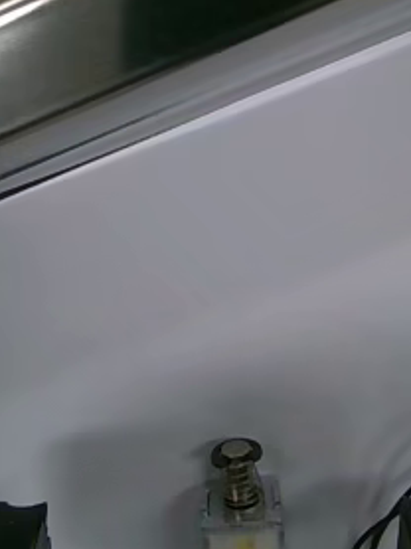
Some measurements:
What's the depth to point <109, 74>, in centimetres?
It's roughly 6.8 centimetres from the lens.

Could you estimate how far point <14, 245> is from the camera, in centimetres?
Point <14, 245> sits about 10.5 centimetres away.

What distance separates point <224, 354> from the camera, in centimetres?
Point <224, 354> sits about 11.0 centimetres away.

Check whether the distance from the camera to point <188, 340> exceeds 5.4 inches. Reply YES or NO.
NO

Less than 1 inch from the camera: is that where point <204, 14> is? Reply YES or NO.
NO

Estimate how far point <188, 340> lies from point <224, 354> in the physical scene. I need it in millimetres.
I'd say 5 millimetres.

